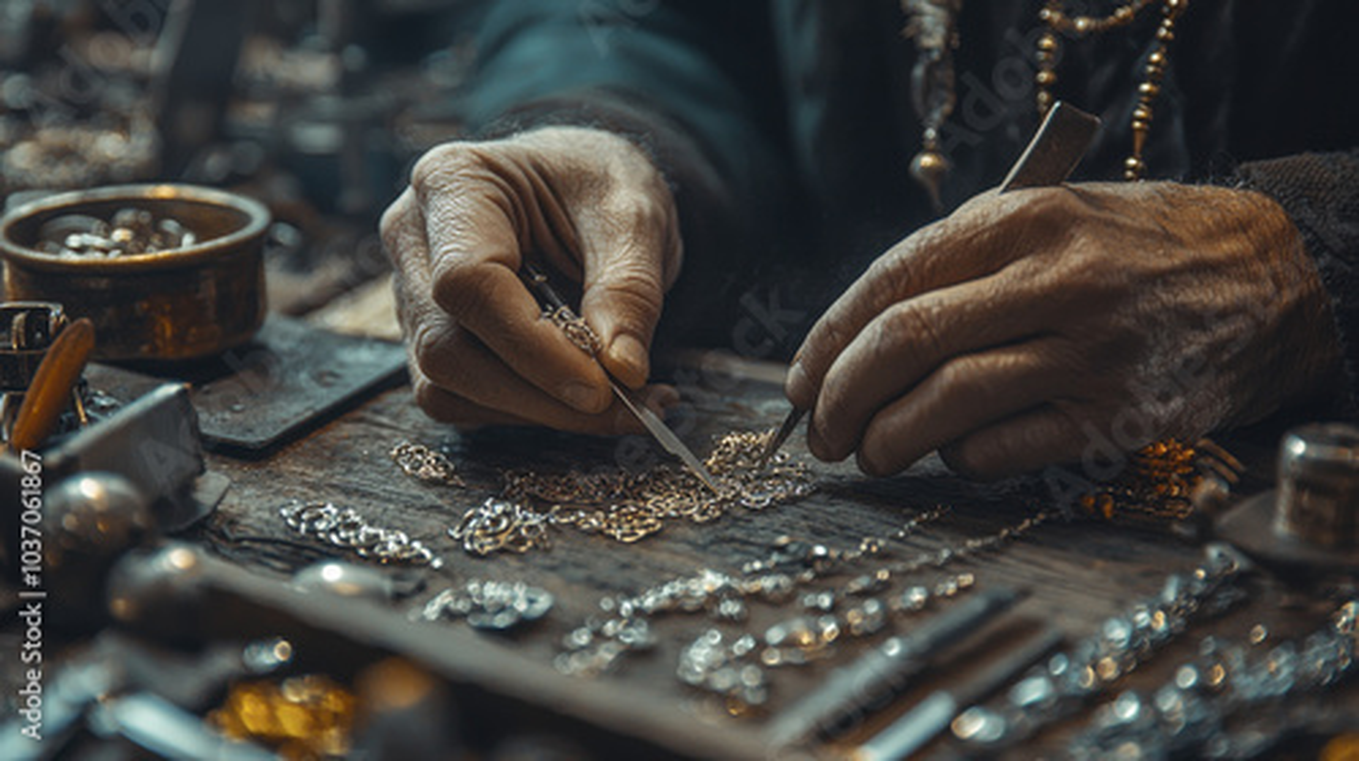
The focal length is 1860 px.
- Work out how far the metal tool located at x=1026, y=172 is from the camera's viewpoint.
(1) 94.8 centimetres (2) 164.0 centimetres (3) 284.0 centimetres (4) 54.7 centimetres
- (4) 54.7 centimetres
- Depth estimate for the point at x=903, y=512, please.
(1) 27.6 centimetres (2) 38.7 centimetres (3) 54.2 centimetres (4) 19.7 centimetres
- (3) 54.2 centimetres
- How far away does the point at x=1161, y=313 sit from the point where this was shot?
(1) 28.6 centimetres (2) 98.2 centimetres (3) 53.0 centimetres
- (3) 53.0 centimetres
- In three-dimensional space, how far apart are the point at x=903, y=512 and the metal tool located at x=1026, y=172?
(1) 10.6 centimetres (2) 108.4 centimetres (3) 23.1 centimetres (4) 50.0 centimetres
- (1) 10.6 centimetres
- Depth to the point at x=987, y=91, please.
(1) 70.5 centimetres (2) 32.1 centimetres (3) 340.8 centimetres (4) 155.0 centimetres
- (1) 70.5 centimetres
- Camera distance of the point at x=1286, y=531?
(1) 66.5 centimetres (2) 46.8 centimetres (3) 94.4 centimetres
- (2) 46.8 centimetres
